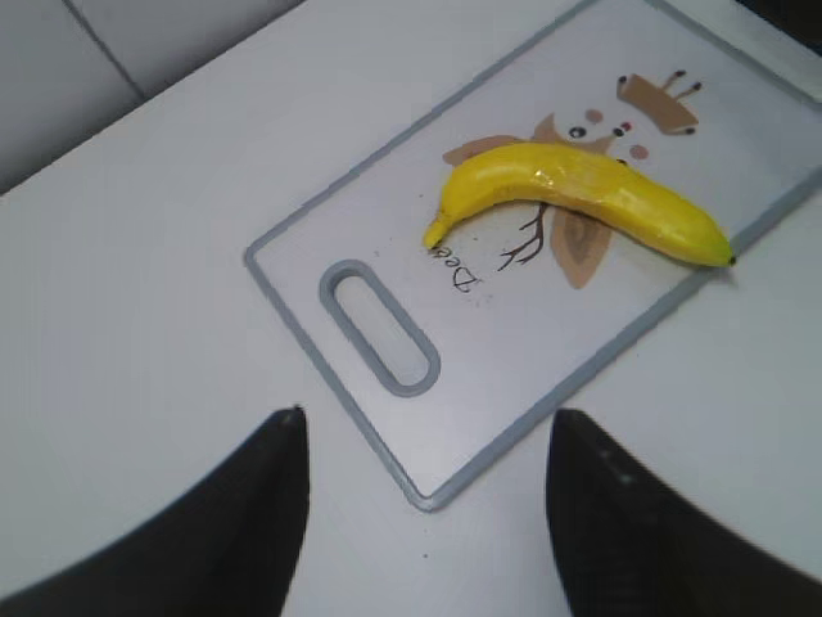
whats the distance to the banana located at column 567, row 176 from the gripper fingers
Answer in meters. Close to 0.310 m.
